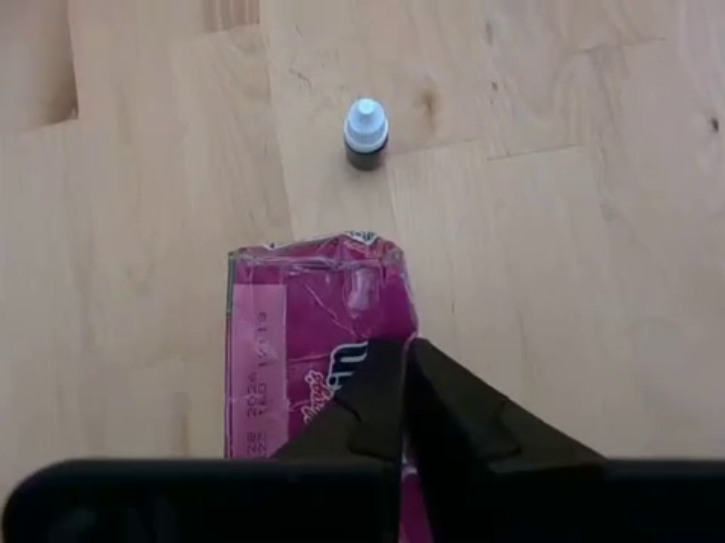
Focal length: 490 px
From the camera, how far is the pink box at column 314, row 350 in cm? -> 11.3
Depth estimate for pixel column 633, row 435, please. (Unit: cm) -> 21.5
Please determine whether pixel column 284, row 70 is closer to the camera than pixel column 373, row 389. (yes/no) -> no
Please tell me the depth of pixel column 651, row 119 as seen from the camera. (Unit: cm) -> 22.9
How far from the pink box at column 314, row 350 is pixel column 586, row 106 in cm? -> 19.0
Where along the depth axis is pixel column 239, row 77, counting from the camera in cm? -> 23.2
